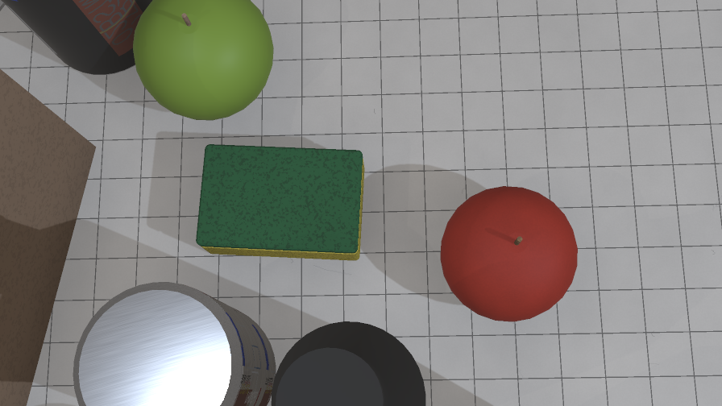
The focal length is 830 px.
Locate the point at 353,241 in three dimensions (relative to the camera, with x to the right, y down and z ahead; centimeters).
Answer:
(-0.4, 2.0, 44.4)

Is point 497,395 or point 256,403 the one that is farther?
point 497,395

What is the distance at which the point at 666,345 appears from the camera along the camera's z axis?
45.6cm

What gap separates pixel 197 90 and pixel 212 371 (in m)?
0.16

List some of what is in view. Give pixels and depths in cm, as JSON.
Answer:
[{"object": "sponge", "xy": [281, 202], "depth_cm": 45.0}]

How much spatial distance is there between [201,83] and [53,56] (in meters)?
0.13

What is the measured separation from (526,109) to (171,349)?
25.1 centimetres

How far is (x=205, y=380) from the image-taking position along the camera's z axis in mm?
354

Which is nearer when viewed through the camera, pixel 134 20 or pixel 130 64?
pixel 134 20

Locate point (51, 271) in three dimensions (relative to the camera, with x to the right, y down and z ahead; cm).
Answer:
(-17.3, 3.9, 46.6)

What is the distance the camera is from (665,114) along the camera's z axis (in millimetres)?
485

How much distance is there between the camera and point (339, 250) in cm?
44.4

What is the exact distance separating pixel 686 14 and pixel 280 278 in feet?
0.94

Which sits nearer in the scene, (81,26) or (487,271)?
(487,271)

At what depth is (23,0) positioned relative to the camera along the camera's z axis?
1.332ft

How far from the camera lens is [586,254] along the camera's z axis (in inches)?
18.47

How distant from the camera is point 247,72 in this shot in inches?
17.55

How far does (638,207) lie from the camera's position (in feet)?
1.55
